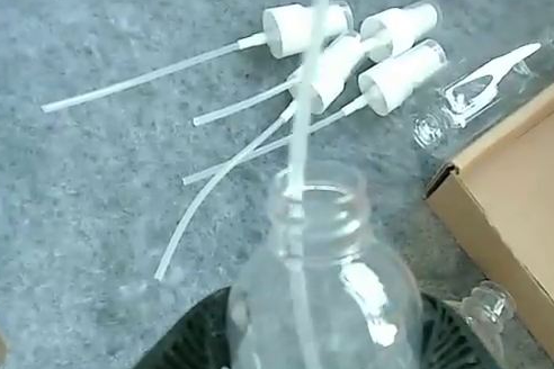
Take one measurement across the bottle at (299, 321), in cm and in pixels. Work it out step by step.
Actual size ≈ 4.2 cm
Edge pixels: (228, 321), (420, 321)
Size in the image = 420 - 228 = 192 px
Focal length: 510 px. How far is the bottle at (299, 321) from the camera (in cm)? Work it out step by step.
Distance from the camera = focal length × actual size / size in the image = 510 × 4.2 / 192 = 11.2 cm
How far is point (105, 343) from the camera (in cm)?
20.4
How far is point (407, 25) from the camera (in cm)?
24.7
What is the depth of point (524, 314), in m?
0.222
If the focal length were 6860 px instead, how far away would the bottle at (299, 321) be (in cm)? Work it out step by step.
Distance from the camera = focal length × actual size / size in the image = 6860 × 4.2 / 192 = 150.1 cm
